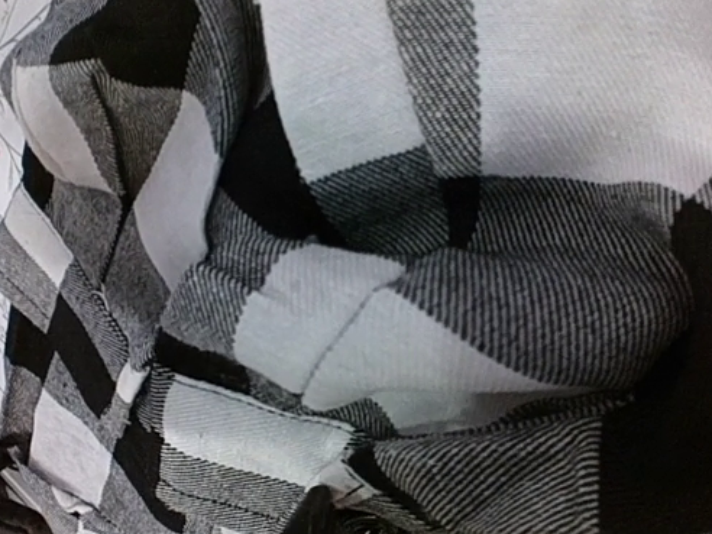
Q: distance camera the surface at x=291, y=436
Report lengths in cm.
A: 9.2 centimeters
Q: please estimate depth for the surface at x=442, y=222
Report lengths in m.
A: 0.081 meters
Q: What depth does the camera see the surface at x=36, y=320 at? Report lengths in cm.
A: 15.3 centimeters
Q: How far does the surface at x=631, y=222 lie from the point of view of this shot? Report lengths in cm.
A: 6.5 centimeters
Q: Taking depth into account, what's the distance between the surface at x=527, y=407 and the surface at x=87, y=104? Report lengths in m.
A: 0.108 meters
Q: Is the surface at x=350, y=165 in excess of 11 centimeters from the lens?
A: no
